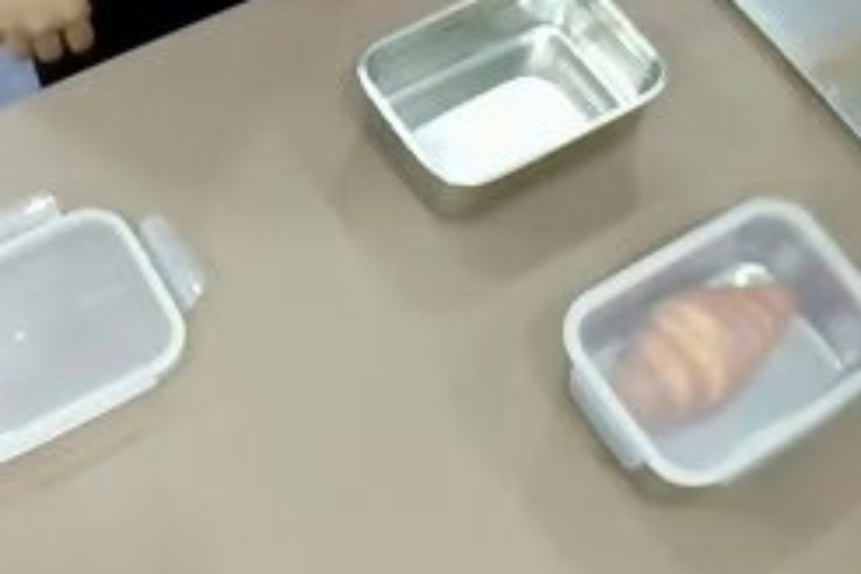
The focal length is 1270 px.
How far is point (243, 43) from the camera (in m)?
0.870
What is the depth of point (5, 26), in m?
0.836
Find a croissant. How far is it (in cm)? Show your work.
Position in the image: (698, 351)
Edge pixels: (660, 301), (744, 386)
Size in the image = √((744 - 660)² + (386 - 301)²) = 120 px
Physical size ≈ 7.4 cm
Distance = focal length · physical size / size in the image = 1270 · 7.4 / 120 = 78.3 cm
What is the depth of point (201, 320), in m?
0.774
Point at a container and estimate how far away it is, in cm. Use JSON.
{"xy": [533, 71], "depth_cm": 87.2}
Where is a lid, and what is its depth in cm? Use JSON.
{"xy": [29, 320], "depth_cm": 76.2}
